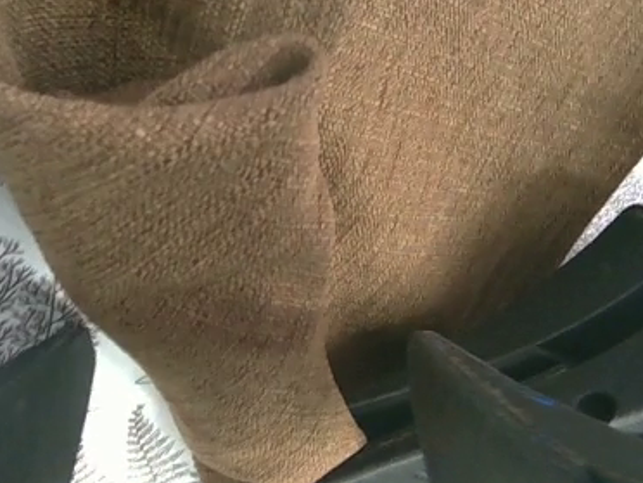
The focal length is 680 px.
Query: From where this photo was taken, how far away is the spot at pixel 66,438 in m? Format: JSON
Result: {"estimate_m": 0.128}
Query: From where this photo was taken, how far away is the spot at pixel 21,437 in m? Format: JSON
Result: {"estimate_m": 0.103}
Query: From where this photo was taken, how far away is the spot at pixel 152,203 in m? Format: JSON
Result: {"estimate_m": 0.100}
